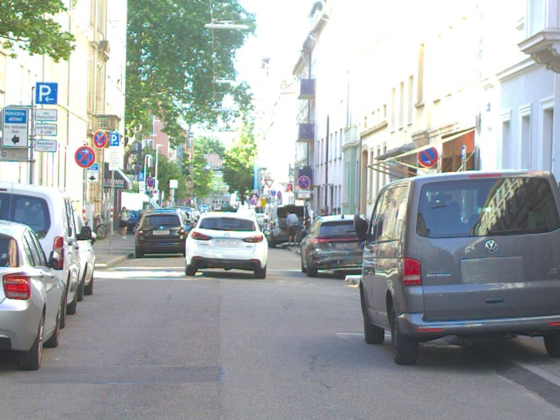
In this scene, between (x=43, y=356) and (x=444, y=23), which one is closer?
(x=43, y=356)

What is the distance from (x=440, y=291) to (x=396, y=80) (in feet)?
168

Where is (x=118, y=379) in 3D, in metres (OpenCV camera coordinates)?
(-1.48, 1.54, 16.88)

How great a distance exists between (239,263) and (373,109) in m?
40.1

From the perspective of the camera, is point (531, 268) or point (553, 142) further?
point (553, 142)

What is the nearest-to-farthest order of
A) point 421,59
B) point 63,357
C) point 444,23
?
point 63,357, point 444,23, point 421,59

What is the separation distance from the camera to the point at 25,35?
1777 inches

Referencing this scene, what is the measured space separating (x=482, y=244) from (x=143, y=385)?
3976mm

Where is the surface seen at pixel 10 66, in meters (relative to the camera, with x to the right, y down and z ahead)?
(-6.98, -3.69, 47.82)

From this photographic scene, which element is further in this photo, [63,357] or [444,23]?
[444,23]

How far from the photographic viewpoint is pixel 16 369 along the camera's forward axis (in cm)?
1794

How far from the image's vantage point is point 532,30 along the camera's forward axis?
36.7m

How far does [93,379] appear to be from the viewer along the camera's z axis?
16828mm

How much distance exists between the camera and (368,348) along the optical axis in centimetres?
2103

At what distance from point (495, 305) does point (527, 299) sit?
1.08ft

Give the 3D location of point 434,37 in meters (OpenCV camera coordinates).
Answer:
(4.53, -5.03, 54.20)

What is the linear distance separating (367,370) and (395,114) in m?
51.3

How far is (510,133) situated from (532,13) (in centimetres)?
453

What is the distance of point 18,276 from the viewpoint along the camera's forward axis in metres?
17.2

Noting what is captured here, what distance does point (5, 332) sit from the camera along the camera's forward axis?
1705 cm

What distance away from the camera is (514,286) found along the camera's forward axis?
18358mm

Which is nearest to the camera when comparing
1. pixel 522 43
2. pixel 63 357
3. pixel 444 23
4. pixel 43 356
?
pixel 43 356

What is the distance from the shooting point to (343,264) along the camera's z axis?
43.9 m
